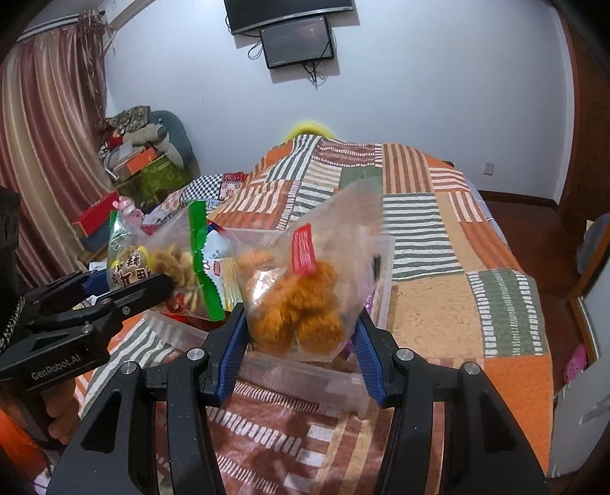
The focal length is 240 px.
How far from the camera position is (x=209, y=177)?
101.0 cm

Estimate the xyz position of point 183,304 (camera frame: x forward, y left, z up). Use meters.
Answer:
(0.143, 0.077, -0.035)

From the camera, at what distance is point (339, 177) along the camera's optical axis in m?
0.565

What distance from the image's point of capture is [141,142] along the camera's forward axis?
130.4 cm

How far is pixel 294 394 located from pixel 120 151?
1.779 meters

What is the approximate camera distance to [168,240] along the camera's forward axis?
13.8 cm

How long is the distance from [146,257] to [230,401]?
147 mm

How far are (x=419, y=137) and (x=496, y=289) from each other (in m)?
1.387

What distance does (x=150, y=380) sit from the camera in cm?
6.2

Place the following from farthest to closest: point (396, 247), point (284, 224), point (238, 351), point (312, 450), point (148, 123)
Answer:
point (148, 123), point (284, 224), point (396, 247), point (312, 450), point (238, 351)

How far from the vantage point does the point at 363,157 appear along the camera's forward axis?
0.608m

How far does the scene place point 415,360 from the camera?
0.226ft

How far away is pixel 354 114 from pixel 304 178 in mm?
1001

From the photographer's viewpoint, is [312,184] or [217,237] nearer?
[217,237]

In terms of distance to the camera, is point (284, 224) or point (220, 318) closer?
point (220, 318)

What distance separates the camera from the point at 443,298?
220mm

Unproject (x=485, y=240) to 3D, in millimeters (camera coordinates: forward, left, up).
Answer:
(295, -305, 20)
